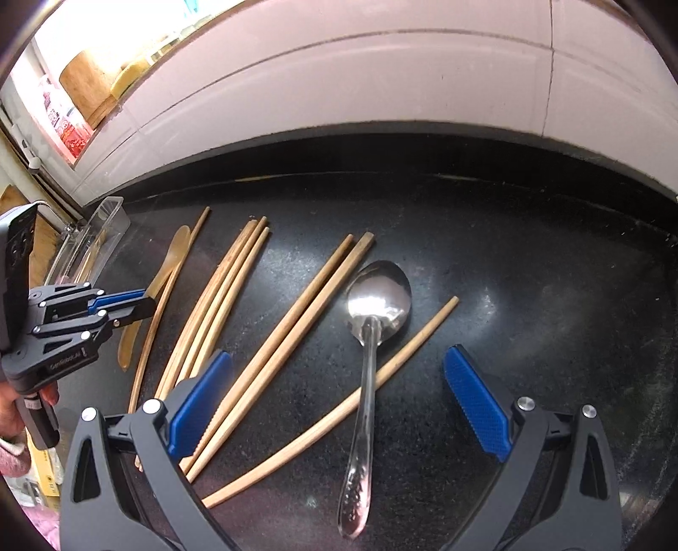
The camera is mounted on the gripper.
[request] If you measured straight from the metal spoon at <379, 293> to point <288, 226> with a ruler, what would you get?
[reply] ~100 millimetres
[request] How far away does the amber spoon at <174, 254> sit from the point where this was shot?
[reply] ~212 millimetres
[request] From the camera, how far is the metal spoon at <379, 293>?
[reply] ~137 millimetres
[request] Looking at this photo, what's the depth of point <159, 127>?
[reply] ~227 millimetres
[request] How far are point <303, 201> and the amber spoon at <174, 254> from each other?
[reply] ~135 millimetres
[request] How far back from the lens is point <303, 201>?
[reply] ~211 millimetres
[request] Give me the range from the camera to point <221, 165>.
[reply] ~250 millimetres
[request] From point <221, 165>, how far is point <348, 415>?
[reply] ~272 millimetres
